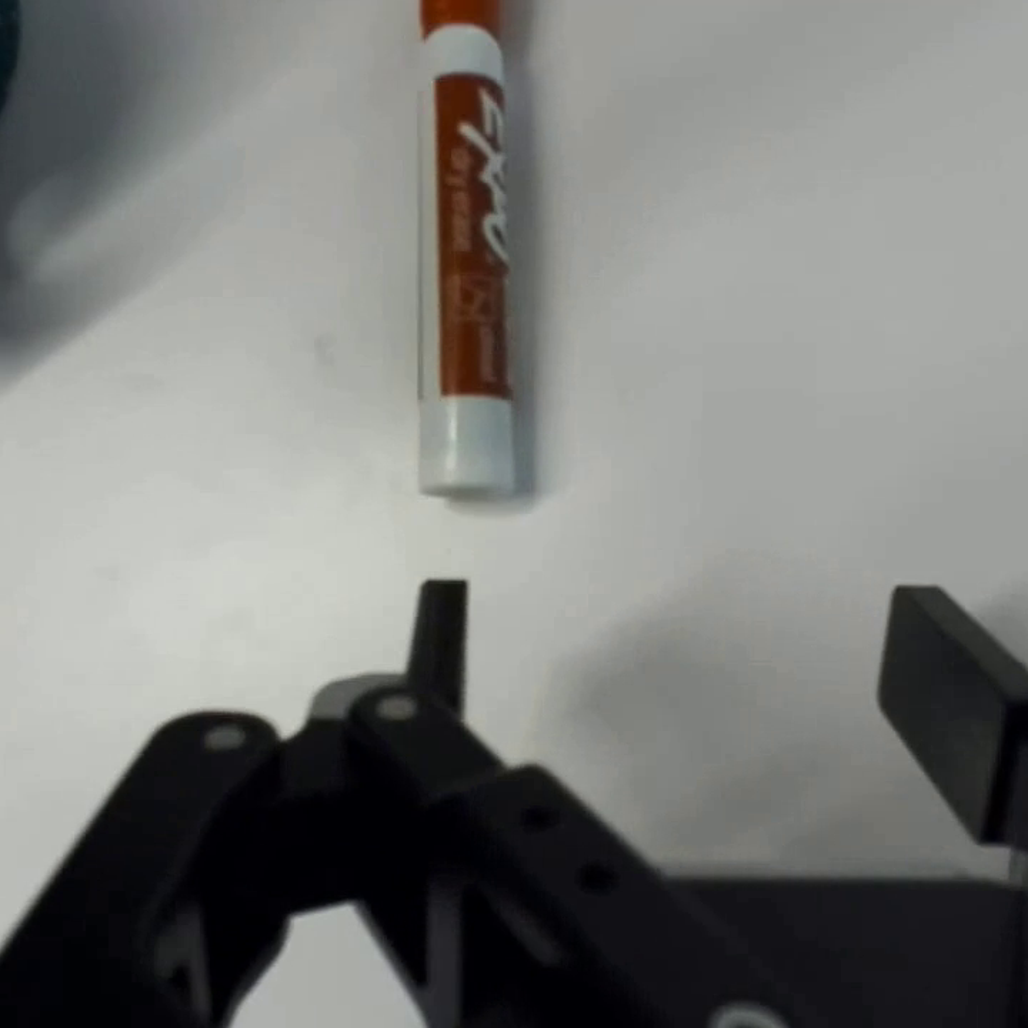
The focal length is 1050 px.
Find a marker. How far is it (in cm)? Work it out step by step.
Position in the image: (464, 380)
Endpoints: (421, 249), (506, 249)
Size in pixels = 506 - 421 = 85 px
Physical size ~ 1.6 cm
Distance = focal length * physical size / size in pixels = 1050 * 1.6 / 85 = 19.8 cm
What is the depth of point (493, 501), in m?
0.209
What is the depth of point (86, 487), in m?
0.232
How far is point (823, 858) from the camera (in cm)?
18.8
